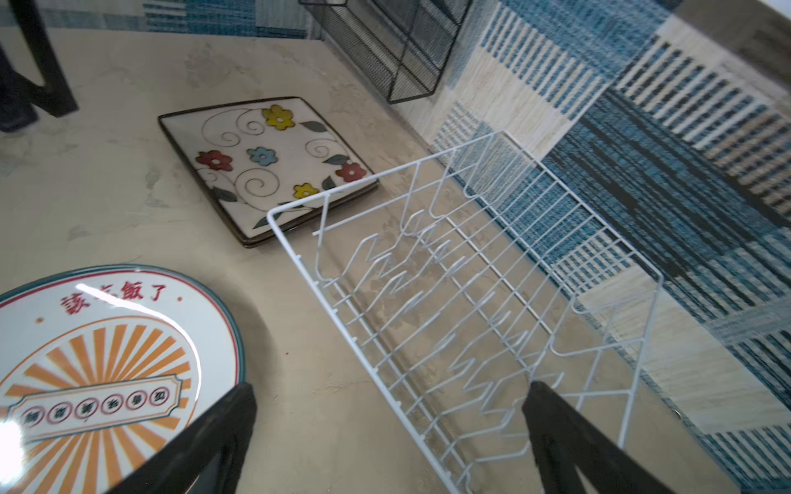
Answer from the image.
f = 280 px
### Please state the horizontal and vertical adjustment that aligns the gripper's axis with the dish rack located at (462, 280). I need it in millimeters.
Right: 110 mm, down: 155 mm.

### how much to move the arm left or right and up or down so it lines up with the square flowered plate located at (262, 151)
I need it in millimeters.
Left: 185 mm, up: 22 mm.

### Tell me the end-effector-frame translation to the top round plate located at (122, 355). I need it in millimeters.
Left: 234 mm, down: 99 mm, forward: 110 mm.

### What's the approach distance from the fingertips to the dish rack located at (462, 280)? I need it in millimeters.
307 mm.

